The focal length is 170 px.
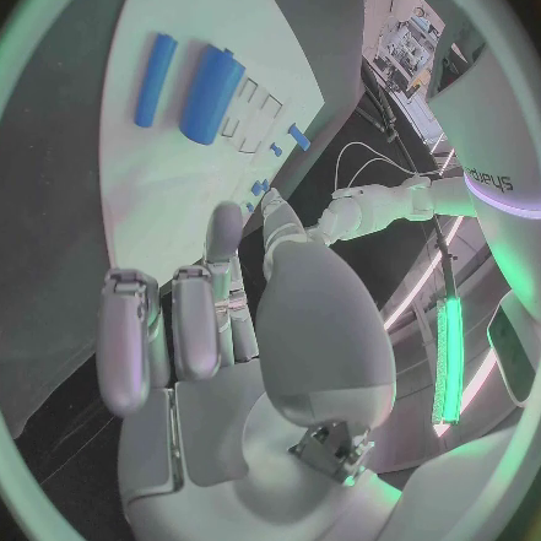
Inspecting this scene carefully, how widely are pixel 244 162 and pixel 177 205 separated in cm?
12.2

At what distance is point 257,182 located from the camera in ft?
1.062

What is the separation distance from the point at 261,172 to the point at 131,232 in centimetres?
25.7

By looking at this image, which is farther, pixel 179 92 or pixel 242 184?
pixel 242 184

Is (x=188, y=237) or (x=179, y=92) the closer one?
(x=179, y=92)

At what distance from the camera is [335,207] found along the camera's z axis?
390mm

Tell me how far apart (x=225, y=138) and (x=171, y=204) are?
0.093 metres

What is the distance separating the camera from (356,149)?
2.050 ft

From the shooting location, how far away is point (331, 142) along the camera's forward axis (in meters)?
0.648

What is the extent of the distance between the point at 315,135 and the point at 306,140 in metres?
0.227

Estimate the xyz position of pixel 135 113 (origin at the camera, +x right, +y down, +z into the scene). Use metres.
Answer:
(-0.093, -0.088, 0.071)

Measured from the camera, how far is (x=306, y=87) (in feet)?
0.665

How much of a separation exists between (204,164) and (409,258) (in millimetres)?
1204

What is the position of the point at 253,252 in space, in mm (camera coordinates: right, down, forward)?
(-131, -111, 1257)

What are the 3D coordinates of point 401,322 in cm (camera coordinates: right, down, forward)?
(216.8, 69.2, 222.1)

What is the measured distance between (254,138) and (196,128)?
0.099 m

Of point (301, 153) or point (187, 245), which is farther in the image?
point (301, 153)

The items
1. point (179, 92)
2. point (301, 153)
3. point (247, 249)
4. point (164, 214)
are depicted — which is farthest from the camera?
point (247, 249)

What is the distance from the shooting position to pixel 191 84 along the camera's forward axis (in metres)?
0.089

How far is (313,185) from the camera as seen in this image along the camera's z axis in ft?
2.485

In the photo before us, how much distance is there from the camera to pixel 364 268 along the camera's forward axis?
3.273 ft

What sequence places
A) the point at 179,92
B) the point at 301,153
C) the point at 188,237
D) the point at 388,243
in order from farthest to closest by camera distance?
the point at 388,243 > the point at 301,153 > the point at 188,237 > the point at 179,92

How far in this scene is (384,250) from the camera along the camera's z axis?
908 millimetres
